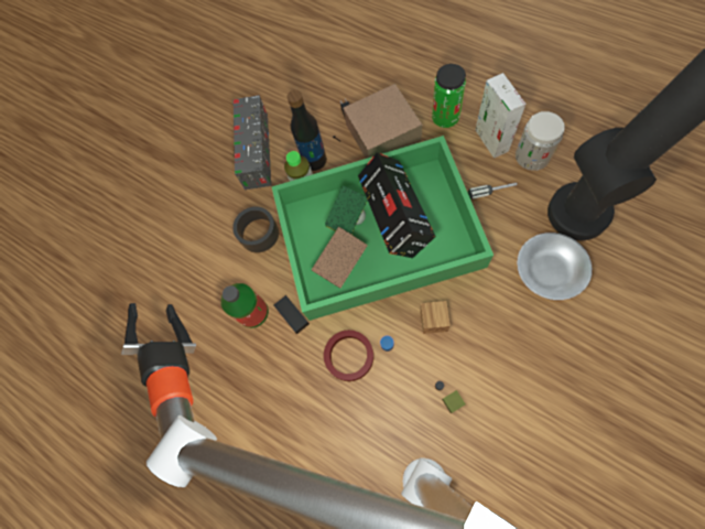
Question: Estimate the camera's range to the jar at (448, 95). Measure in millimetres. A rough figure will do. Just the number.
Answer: 1030

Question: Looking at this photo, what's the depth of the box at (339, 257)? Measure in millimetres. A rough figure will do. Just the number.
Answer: 961

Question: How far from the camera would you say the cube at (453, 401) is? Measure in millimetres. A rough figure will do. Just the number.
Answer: 896

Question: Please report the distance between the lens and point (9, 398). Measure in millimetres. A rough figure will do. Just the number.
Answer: 1022

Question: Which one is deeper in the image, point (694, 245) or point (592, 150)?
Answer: point (694, 245)

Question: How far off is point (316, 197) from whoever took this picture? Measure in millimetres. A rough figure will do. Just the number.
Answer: 1111

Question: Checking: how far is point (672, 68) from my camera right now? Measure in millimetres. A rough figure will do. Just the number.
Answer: 1136

